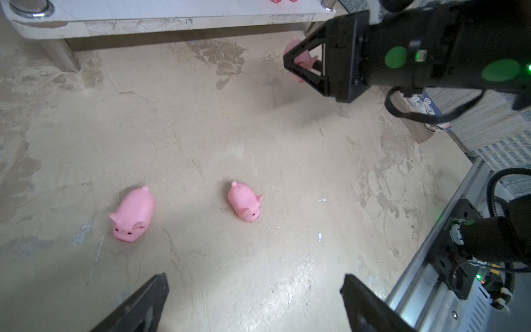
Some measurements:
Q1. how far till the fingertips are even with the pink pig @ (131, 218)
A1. 71 millimeters

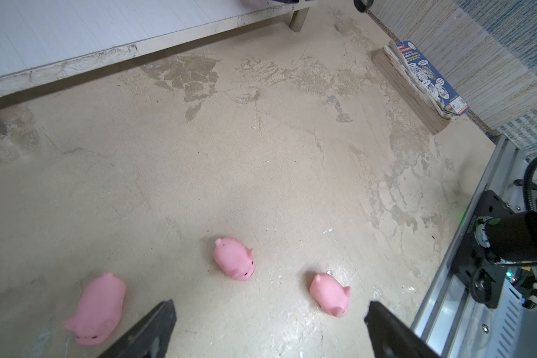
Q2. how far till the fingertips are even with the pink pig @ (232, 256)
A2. 85 millimeters

